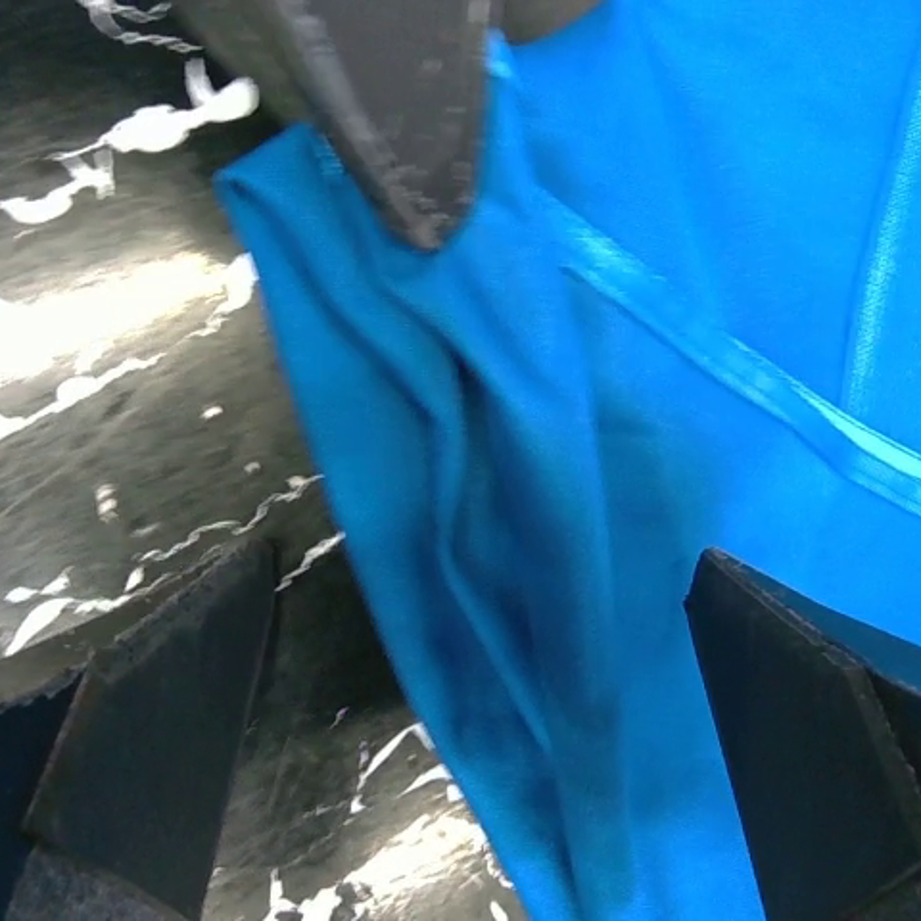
The lateral move that lines the hand up with the cloth near x=753, y=302 is 6.8 cm to the right.
